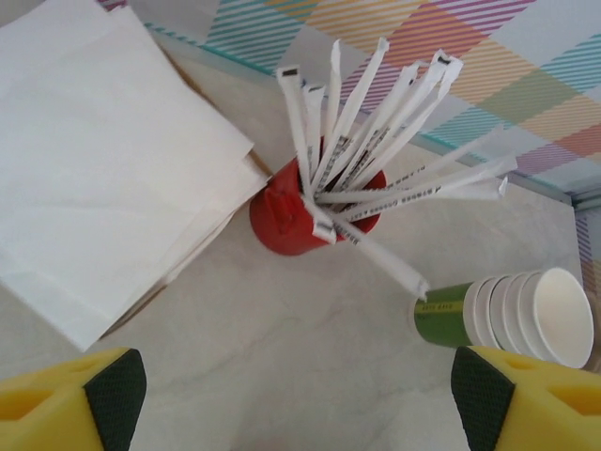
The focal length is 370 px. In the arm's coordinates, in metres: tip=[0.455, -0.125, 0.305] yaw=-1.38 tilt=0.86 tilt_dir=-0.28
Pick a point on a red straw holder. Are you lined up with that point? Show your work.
Red straw holder: pixel (300, 212)
Where the gripper would land if lowered straight down: (149, 345)
Gap right in the image ≈ 0.094 m
Gap up in the image ≈ 0.106 m
Image right, in the arm's axes = (cos(yaw), sin(yaw)) = (cos(-1.38), sin(-1.38)) = (0.190, -0.982)
Image up, in the arm's axes = (-sin(yaw), cos(yaw)) = (0.982, 0.190)
Move = gap right × image right + gap up × image up = 0.094 × (0.190, -0.982) + 0.106 × (0.982, 0.190) = (0.122, -0.072) m
Target = tip + move = (0.455, -0.125) + (0.122, -0.072) = (0.577, -0.197) m
Length of the move = √(0.122² + (-0.072)²) = 0.142 m
Lined up (within 0.02 m)? 0.142 ≥ 0.02, so no
